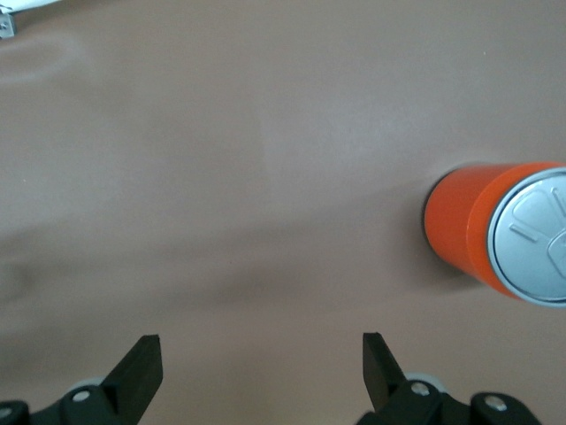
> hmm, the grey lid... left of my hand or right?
Right.
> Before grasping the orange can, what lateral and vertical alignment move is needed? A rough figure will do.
Right 26 centimetres, up 3 centimetres.
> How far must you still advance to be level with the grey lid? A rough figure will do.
Approx. 23 centimetres.
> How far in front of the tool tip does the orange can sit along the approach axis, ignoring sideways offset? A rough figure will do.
Approx. 24 centimetres.
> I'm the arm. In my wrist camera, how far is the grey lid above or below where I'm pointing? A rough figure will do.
Up 2 centimetres.
